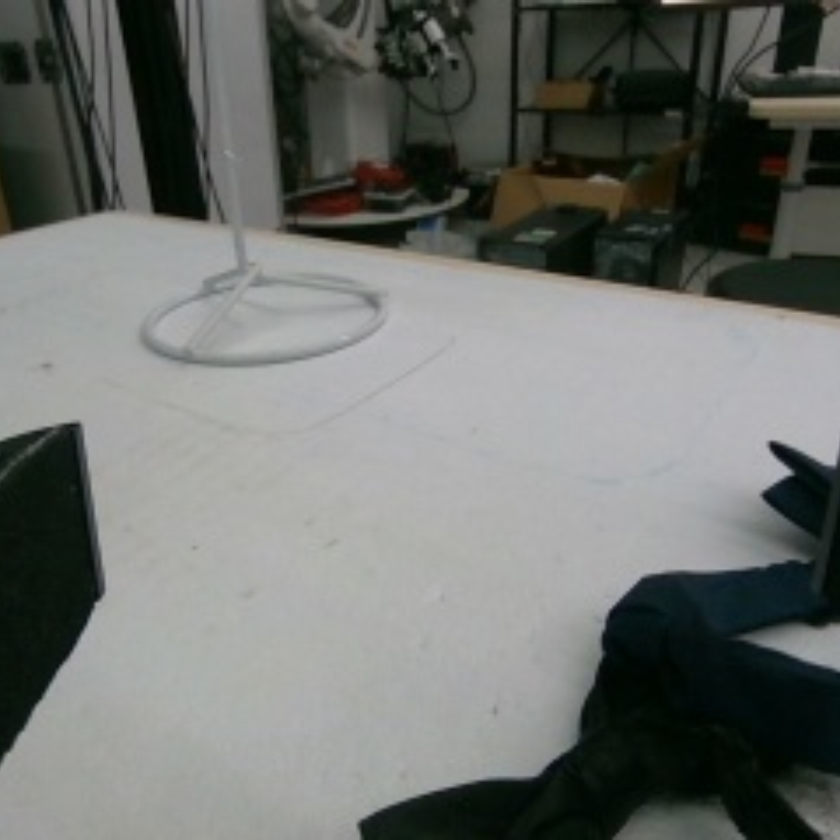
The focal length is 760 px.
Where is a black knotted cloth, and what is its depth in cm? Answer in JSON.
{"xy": [712, 708], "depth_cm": 15.7}
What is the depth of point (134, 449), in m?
0.304
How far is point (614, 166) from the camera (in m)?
2.617
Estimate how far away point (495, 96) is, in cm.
323.9
